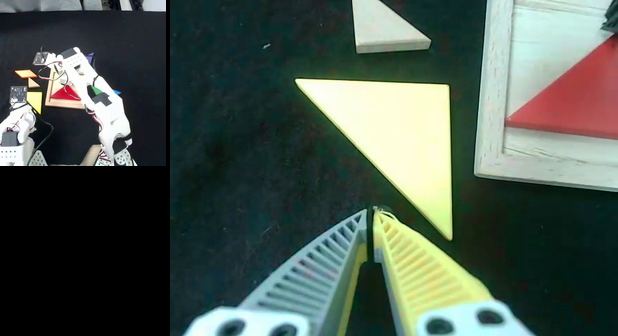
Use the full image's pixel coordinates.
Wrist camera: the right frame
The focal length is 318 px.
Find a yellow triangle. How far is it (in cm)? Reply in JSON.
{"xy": [401, 140], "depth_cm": 14.1}
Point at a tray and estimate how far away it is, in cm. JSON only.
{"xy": [491, 140], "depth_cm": 14.0}
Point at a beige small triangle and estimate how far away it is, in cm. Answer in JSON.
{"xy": [383, 31], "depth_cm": 14.7}
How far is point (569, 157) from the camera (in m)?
0.14
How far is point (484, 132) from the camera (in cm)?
14.0
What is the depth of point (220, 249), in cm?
13.6
